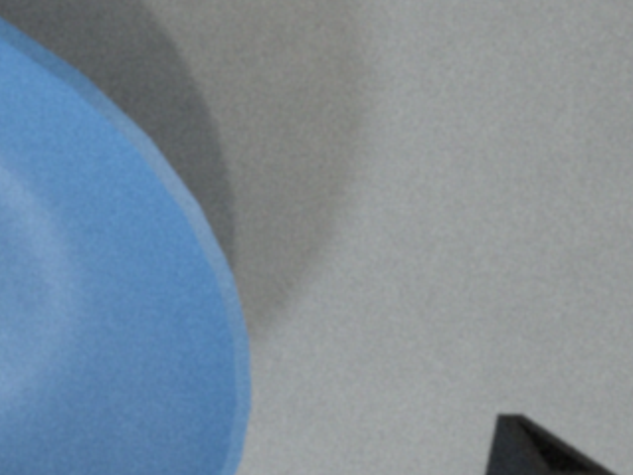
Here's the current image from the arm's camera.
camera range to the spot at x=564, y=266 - 7.9 inches
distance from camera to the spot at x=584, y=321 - 8.2 inches
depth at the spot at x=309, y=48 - 6.5 inches
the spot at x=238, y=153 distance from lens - 6.9 inches
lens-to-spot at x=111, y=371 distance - 7.4 inches
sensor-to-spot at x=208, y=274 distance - 5.9 inches
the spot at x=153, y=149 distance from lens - 5.3 inches
